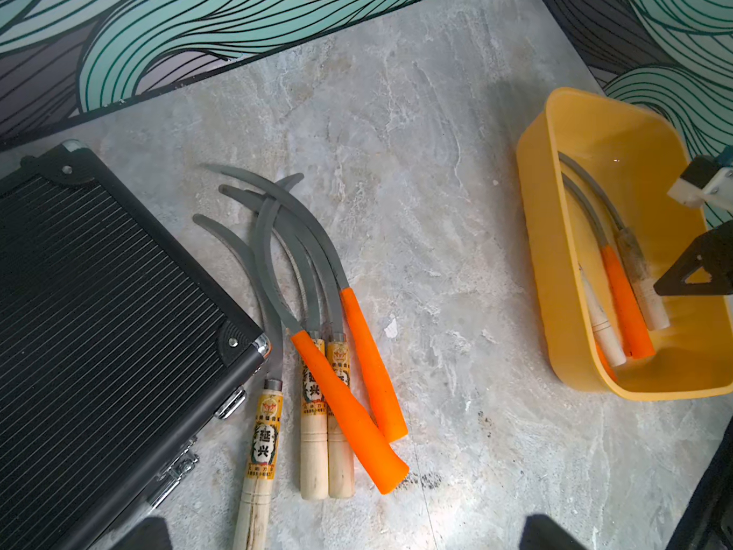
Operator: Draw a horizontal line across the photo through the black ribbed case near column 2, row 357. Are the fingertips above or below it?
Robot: The fingertips appear below the black ribbed case near column 2, row 357 in the photo.
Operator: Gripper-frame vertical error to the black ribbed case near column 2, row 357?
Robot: The up/down offset of the black ribbed case near column 2, row 357 from the tool axis, in gripper coordinates, is 3.1 centimetres down.
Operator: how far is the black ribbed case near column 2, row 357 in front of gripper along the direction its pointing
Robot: To be level with the black ribbed case near column 2, row 357, the gripper must still advance 12.8 centimetres.
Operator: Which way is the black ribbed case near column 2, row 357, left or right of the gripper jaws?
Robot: Aligning the TCP with the black ribbed case near column 2, row 357 requires a shift to the left.
